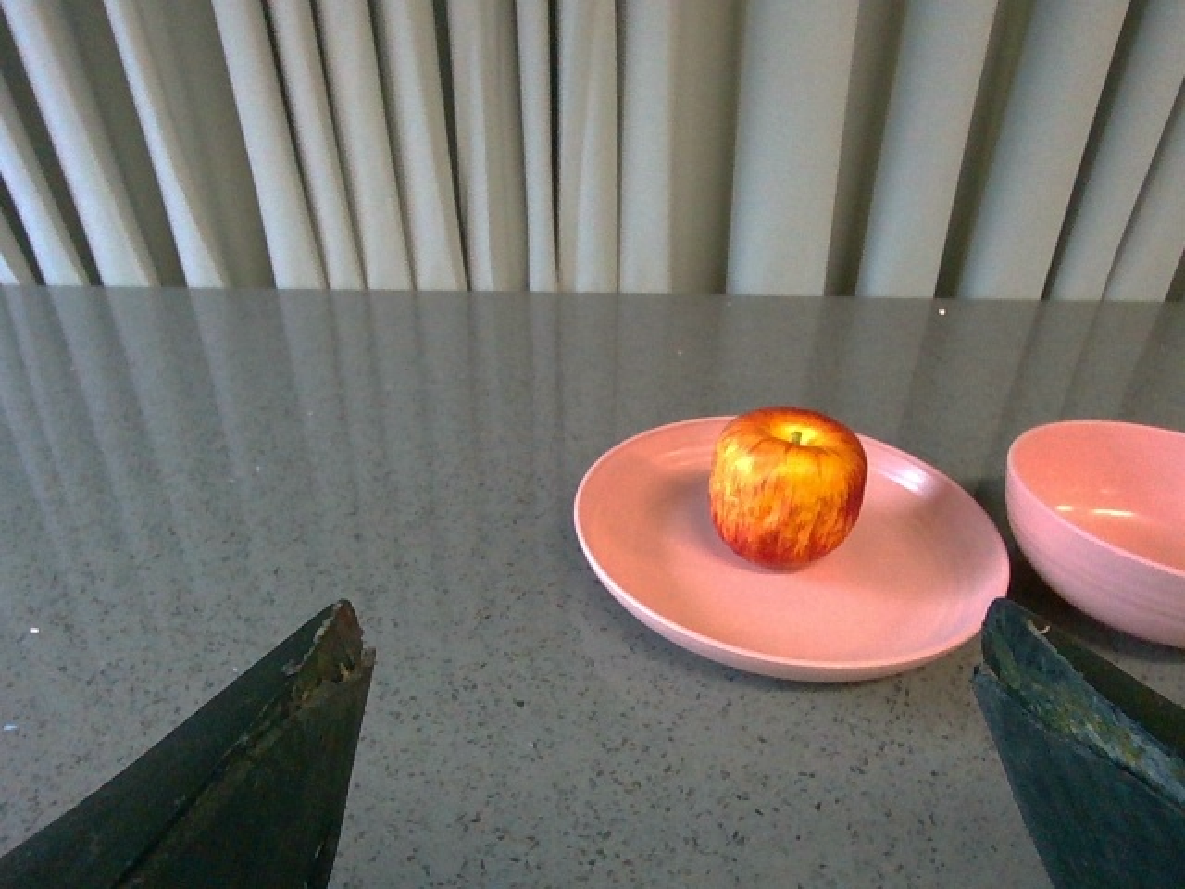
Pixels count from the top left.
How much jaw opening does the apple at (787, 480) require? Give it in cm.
Roughly 6.6 cm.

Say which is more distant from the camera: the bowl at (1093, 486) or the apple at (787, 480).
That would be the bowl.

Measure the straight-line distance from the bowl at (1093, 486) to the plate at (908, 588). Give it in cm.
Best guess: 12.5 cm.

